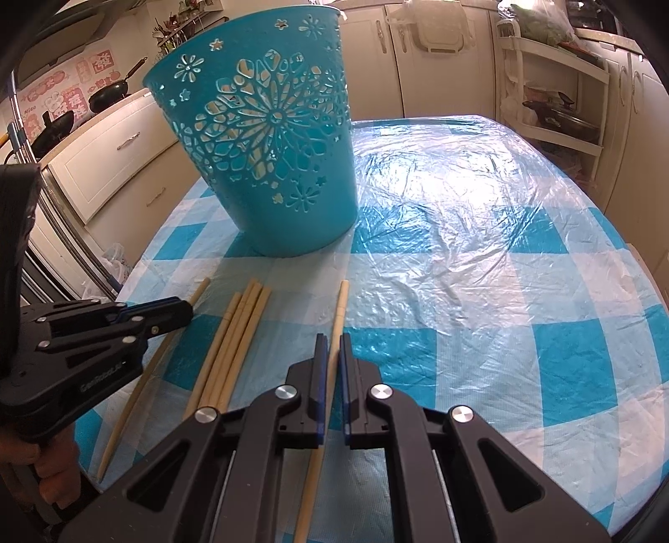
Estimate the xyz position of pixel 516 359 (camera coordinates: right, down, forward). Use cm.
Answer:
(8.9, 3.9, 9.9)

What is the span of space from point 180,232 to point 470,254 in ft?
0.948

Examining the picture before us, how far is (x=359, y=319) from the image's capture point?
139 millimetres

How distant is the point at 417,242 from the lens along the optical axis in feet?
0.550

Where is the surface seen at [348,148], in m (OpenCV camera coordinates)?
(0.010, -0.087, 0.153)

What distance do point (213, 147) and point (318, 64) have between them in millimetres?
71

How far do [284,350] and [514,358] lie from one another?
0.399 ft

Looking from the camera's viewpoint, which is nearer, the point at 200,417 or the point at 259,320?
the point at 200,417

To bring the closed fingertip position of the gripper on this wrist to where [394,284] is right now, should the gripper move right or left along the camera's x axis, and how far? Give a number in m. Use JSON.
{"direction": "right", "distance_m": 0.034}

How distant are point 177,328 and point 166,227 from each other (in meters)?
0.180

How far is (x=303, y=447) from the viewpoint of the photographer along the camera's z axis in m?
0.065

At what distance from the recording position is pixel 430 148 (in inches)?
10.10

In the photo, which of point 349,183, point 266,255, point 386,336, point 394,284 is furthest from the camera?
point 266,255

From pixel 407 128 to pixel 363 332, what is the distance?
0.306 m

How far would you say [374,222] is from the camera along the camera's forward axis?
0.191 m

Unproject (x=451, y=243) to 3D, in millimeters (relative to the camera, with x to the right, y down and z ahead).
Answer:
(79, -25, 160)

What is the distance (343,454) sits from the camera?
3.68 inches

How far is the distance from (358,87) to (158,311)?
3.313 feet

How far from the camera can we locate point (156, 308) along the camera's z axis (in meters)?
0.132

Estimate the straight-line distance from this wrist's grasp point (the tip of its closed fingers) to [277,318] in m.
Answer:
0.044

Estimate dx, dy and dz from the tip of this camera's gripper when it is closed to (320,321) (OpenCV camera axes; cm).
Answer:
(-0.9, -1.3, 1.5)

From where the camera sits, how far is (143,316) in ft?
0.394

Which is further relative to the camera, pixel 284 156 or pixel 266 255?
pixel 266 255

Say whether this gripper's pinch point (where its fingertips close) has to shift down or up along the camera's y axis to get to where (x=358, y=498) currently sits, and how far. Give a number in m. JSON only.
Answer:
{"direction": "down", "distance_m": 0.054}

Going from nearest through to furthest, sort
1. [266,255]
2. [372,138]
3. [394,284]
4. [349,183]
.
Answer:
1. [394,284]
2. [349,183]
3. [266,255]
4. [372,138]

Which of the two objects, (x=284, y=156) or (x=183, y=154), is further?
(x=183, y=154)

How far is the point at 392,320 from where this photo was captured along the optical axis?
13.4 cm
